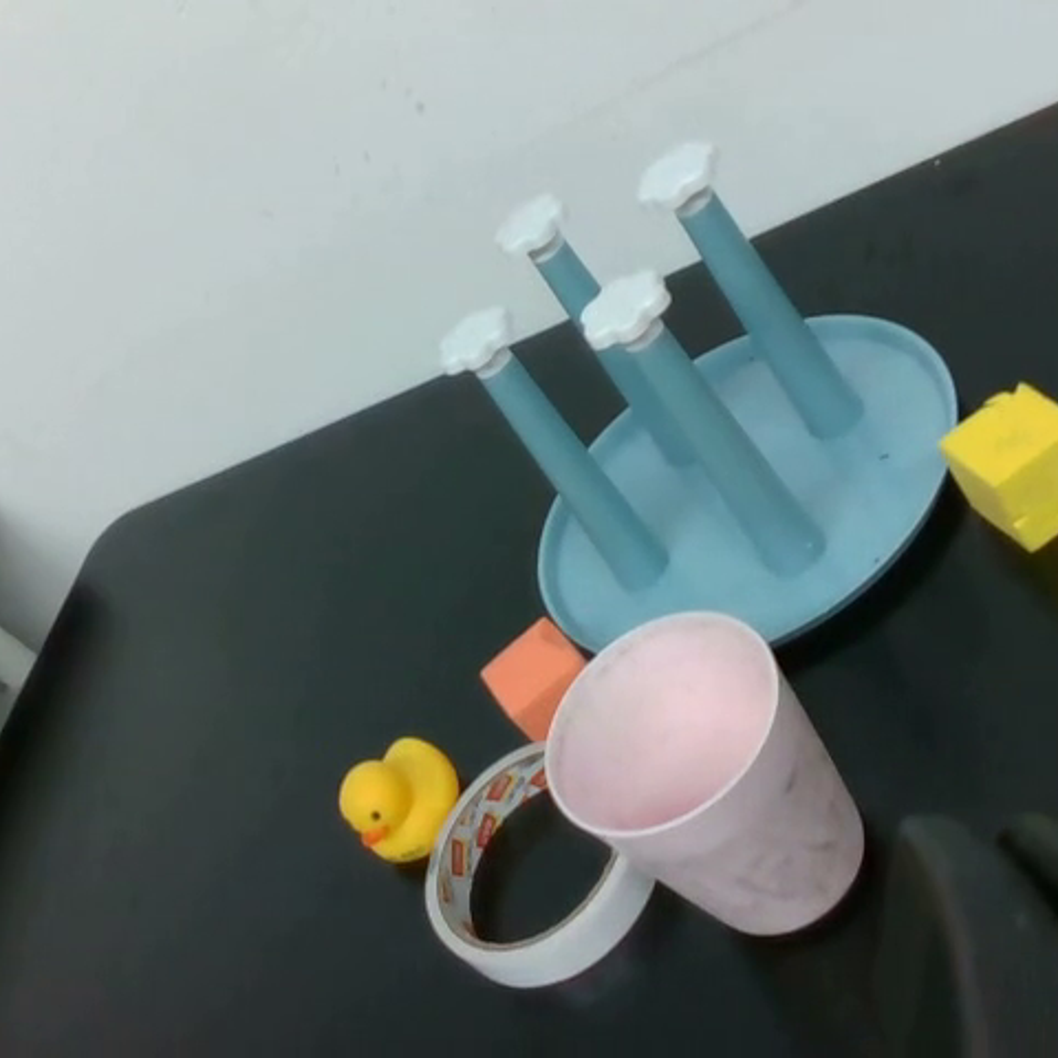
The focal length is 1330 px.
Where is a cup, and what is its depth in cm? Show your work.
Pixel: (684, 750)
Edge pixels: (583, 672), (860, 860)
Span in the image = sqrt((860 - 583)^2 + (860 - 672)^2) = 335 px
Actual span ≈ 8.3 cm
Depth = focal length * actual span / span in the image = 1330 * 8.3 / 335 = 33.0 cm
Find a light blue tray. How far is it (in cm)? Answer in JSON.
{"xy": [869, 483], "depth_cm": 41.7}
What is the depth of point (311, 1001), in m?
0.427
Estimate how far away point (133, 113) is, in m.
0.636
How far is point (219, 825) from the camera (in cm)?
51.3
